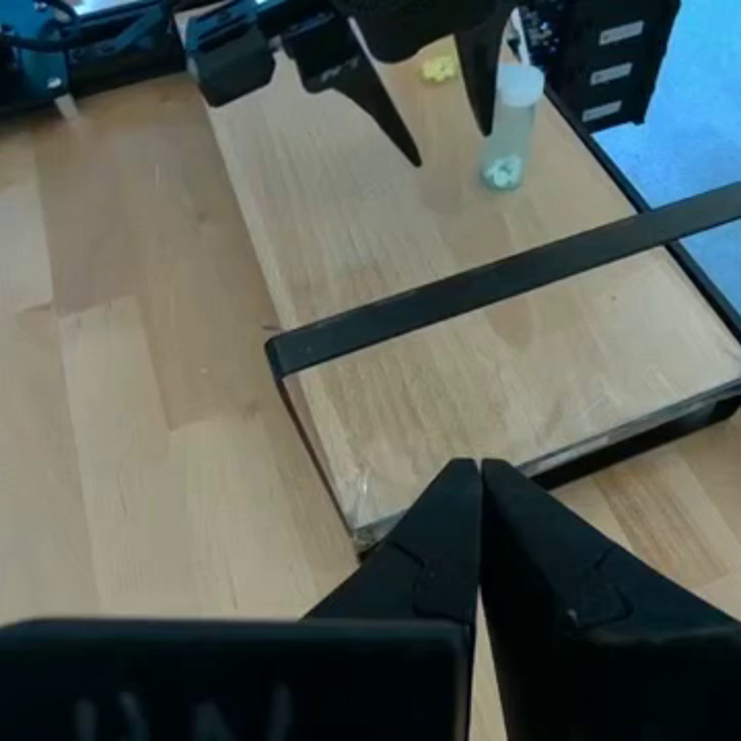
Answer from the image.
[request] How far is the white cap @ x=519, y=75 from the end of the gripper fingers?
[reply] The distance separating the white cap @ x=519, y=75 from the fingertips is 27.2 centimeters.
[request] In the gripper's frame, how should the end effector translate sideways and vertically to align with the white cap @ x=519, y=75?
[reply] To line the gripper up with the white cap @ x=519, y=75 in its own frame, it should move 3.8 centimeters to the right and 8.4 centimeters up.
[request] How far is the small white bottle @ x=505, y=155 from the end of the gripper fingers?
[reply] The distance separating the small white bottle @ x=505, y=155 from the fingertips is 28.0 centimeters.
